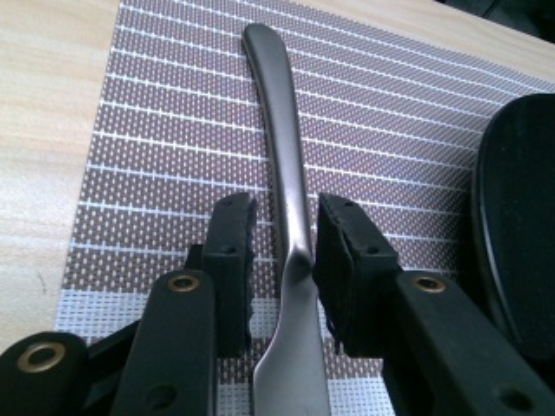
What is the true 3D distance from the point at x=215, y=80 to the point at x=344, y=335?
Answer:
The point at x=215, y=80 and the point at x=344, y=335 are 4.2 in apart.
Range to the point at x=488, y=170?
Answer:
From where the picture was taken, the point at x=488, y=170 is about 5.7 in away.
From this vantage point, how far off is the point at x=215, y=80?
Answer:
As far as I can tell, the point at x=215, y=80 is 5.7 in from the camera.
